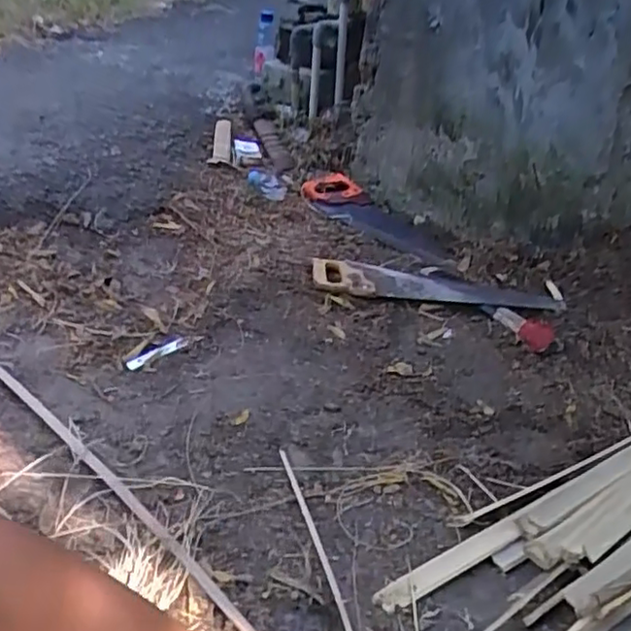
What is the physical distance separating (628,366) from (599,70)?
56.4 cm

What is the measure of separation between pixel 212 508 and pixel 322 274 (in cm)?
65.2

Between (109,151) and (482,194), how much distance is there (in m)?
1.01

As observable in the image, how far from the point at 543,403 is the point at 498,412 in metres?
0.09

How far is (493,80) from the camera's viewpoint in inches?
54.61

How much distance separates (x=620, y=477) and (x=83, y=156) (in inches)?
54.21

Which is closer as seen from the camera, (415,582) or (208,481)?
(415,582)

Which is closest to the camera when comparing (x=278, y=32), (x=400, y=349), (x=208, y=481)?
(x=208, y=481)

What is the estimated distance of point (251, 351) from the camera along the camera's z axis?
1.18m

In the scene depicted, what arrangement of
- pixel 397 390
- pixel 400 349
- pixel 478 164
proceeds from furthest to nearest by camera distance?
pixel 478 164
pixel 400 349
pixel 397 390

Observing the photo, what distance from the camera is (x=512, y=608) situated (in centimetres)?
77.6

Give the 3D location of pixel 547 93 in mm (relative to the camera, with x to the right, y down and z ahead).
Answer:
(497, -474, 1385)

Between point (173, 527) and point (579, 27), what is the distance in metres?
1.18

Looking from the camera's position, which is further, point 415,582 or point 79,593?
point 415,582

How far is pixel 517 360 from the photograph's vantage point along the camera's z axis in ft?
3.96

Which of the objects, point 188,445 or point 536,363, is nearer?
point 188,445

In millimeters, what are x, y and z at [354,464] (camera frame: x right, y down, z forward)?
(59, 224, 973)

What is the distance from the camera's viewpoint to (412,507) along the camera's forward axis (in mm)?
916

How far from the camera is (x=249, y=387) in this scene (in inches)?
42.87

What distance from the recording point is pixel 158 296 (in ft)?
4.32

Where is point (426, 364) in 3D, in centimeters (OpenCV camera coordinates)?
(20.5, 9.0, 119.4)

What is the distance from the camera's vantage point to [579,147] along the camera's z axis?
138.6 centimetres

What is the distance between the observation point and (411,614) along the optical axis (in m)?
0.77
